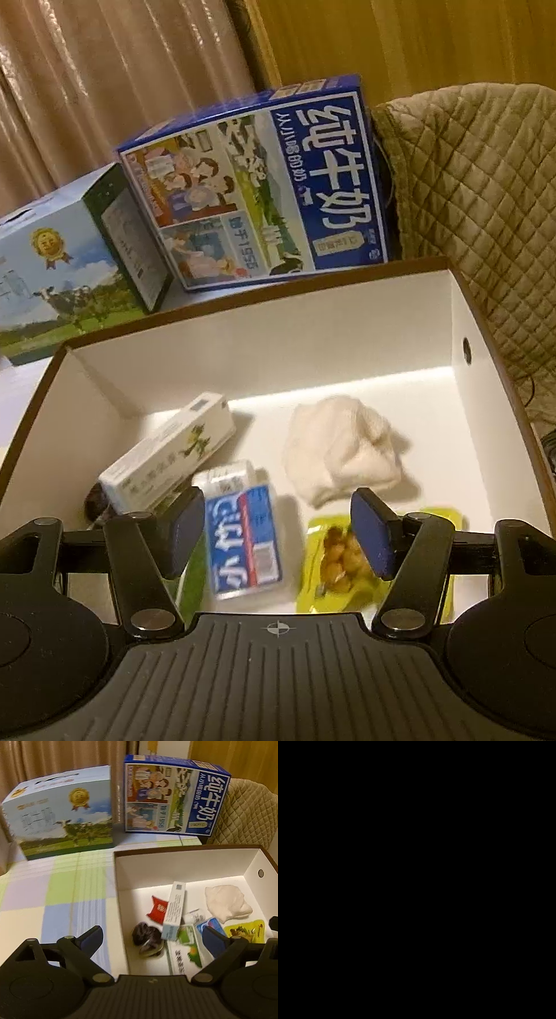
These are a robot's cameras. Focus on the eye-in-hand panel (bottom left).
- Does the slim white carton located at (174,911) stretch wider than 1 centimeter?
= yes
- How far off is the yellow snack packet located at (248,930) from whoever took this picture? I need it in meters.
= 0.331
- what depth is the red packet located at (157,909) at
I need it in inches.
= 13.1
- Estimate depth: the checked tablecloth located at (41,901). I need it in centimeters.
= 34.3
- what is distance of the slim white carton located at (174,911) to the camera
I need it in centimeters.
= 28.7
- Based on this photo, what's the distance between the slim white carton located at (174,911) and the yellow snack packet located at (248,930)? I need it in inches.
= 7.4
